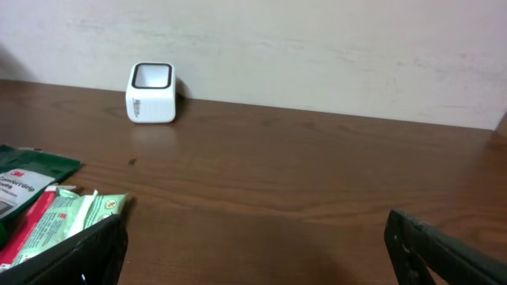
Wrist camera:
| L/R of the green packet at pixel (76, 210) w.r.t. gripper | left |
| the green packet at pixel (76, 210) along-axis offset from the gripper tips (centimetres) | 14 |
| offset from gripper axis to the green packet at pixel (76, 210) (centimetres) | left by 19 / down by 11 |
